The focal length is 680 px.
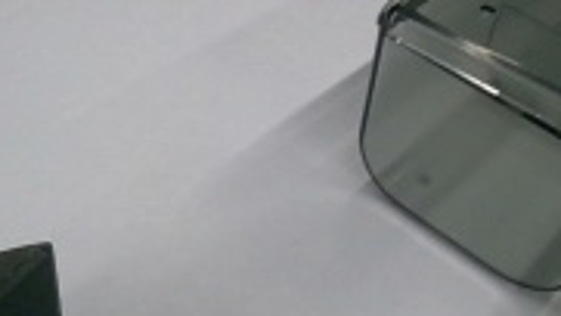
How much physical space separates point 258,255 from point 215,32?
0.282 ft

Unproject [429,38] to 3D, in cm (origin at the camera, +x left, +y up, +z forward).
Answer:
(-3.1, 2.4, 14.0)

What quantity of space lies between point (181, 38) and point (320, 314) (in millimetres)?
103

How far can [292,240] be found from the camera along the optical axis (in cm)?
16.0

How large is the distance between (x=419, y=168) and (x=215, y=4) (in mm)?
101

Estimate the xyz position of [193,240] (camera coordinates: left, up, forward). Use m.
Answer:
(0.020, -0.019, 0.158)

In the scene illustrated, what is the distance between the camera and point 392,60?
14.5cm

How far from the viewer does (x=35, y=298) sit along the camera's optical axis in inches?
3.23

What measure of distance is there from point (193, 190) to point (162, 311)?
0.035 meters

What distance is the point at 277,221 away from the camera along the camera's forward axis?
164 millimetres

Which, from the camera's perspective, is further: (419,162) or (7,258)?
(419,162)

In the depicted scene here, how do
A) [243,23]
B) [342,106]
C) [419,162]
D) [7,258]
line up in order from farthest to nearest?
[243,23], [342,106], [419,162], [7,258]

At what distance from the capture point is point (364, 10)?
23.1cm

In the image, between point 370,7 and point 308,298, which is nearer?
point 308,298

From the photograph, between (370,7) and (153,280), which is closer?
(153,280)

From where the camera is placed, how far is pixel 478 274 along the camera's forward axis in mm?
158

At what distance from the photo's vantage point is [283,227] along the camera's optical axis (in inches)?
6.42

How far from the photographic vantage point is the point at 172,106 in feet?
0.622

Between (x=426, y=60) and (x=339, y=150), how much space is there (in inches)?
1.94

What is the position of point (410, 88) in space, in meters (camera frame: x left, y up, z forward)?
(-0.028, 0.015, 0.145)

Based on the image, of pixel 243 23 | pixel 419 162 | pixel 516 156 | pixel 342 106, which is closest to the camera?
pixel 516 156

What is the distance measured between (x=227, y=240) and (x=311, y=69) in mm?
69

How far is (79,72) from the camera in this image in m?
0.196
